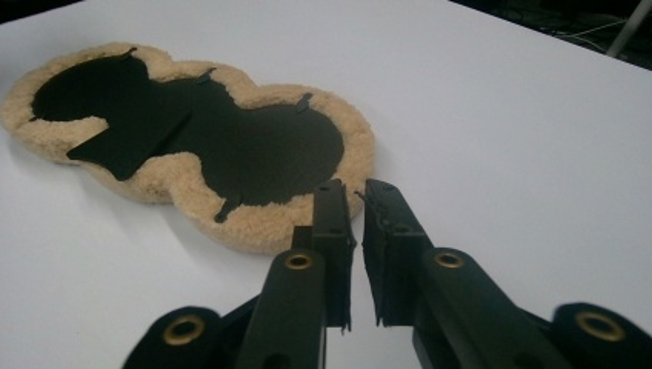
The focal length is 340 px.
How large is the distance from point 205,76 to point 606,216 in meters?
0.295

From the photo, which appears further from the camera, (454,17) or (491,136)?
(454,17)

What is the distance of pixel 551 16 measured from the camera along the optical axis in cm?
164.6

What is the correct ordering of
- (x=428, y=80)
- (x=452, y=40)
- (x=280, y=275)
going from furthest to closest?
(x=452, y=40), (x=428, y=80), (x=280, y=275)

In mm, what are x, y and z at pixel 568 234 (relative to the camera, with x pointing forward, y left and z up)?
(198, -145, -30)

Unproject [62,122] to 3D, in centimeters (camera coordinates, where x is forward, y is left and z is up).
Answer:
(23.6, 18.8, 4.4)

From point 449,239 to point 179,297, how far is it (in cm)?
15.7

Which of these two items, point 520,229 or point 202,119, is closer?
point 520,229

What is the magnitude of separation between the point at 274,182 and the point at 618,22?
83.14 inches

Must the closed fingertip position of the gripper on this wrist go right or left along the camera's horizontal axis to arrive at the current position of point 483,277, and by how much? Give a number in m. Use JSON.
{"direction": "right", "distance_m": 0.022}

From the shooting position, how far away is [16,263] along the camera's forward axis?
0.648ft

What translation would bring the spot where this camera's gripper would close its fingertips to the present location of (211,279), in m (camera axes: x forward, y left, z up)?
(0.075, 0.073, -0.047)

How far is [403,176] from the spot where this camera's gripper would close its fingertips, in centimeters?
12.5

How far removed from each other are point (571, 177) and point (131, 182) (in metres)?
0.286

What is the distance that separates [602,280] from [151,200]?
267 mm

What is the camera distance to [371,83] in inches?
11.59

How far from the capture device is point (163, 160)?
206 mm

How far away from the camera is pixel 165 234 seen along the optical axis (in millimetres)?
206

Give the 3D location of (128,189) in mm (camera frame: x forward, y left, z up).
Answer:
(208, 123, -4)

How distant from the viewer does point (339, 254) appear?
78 mm

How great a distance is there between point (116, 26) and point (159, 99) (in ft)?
0.651

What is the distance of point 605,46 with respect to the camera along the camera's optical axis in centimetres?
147.2

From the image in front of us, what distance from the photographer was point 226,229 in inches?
7.05

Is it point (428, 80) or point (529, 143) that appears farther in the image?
point (428, 80)

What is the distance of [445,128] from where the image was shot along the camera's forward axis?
0.843ft

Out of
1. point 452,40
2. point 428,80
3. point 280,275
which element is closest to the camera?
point 280,275

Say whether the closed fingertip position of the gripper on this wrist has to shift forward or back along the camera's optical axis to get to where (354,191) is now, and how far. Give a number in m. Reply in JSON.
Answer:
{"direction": "forward", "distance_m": 0.080}
